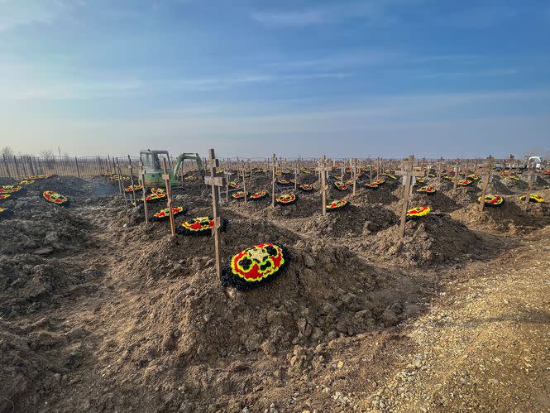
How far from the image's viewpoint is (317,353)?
4.34 meters

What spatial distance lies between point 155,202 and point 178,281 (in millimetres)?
8634

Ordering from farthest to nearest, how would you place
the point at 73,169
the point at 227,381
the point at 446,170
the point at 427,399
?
the point at 73,169 > the point at 446,170 > the point at 227,381 > the point at 427,399

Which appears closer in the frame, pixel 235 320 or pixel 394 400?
pixel 394 400

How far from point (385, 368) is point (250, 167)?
26.1 meters

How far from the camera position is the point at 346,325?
16.3 feet

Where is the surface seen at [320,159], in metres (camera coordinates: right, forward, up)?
(2.48, 14.67, 2.56)

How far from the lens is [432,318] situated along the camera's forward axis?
5160 millimetres

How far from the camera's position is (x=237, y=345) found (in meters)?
4.59

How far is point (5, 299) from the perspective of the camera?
6239 mm

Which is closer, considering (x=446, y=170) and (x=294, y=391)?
(x=294, y=391)

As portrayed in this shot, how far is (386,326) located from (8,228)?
515 inches

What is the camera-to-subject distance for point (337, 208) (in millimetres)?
12428

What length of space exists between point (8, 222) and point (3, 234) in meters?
0.94

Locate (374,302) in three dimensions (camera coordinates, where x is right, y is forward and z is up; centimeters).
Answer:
(217, 588, -209)

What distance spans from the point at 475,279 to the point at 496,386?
169 inches

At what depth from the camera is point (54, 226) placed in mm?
10765

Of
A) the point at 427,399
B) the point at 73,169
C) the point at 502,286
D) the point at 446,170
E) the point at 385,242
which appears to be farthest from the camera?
the point at 73,169

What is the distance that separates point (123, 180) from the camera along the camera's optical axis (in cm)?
2631

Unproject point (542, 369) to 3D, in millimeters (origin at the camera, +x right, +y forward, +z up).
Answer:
(3441, 3437, -2091)

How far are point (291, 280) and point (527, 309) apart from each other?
4.31m

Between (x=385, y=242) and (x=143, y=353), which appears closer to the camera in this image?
(x=143, y=353)

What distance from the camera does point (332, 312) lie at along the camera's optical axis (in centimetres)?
524
